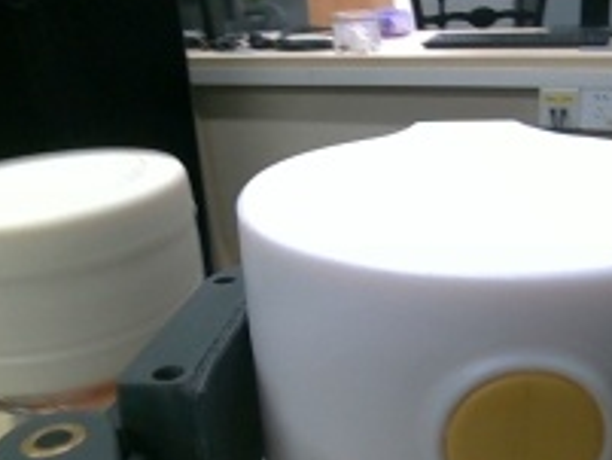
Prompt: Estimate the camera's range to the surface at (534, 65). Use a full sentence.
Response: The surface at (534, 65) lies at roughly 1.4 meters from the camera.

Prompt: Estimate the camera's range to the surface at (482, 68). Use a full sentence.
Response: The surface at (482, 68) lies at roughly 1.5 meters from the camera.

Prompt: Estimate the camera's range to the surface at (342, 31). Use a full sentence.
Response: The surface at (342, 31) lies at roughly 1.7 meters from the camera.

